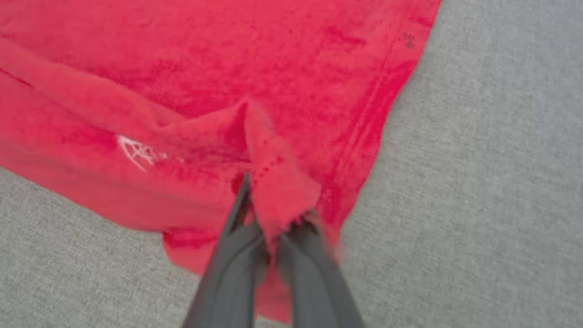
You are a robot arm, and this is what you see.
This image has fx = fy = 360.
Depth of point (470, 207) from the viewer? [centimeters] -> The depth is 19.1 centimetres.
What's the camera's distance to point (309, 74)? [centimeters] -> Approximately 21.2 centimetres.
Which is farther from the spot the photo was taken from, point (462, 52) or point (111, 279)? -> Point (462, 52) is the more distant one.
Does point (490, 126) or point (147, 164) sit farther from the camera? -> That would be point (490, 126).
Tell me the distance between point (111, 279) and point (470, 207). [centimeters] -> roughly 18.5 centimetres
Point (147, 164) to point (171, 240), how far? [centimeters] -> Looks like 4.0 centimetres.
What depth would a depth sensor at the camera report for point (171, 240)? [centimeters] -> Approximately 17.5 centimetres.
